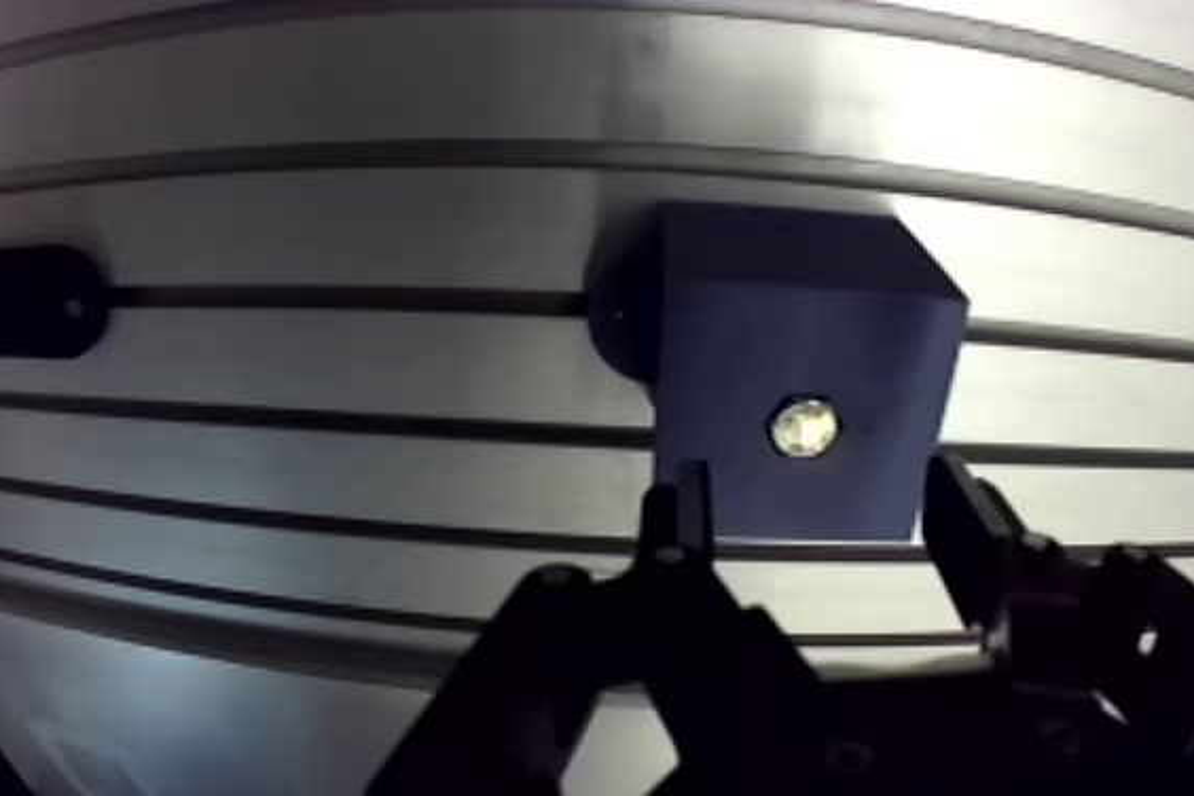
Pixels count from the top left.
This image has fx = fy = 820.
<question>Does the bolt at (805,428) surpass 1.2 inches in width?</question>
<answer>no</answer>
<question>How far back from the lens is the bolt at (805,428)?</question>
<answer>I'd say 202 millimeters.</answer>
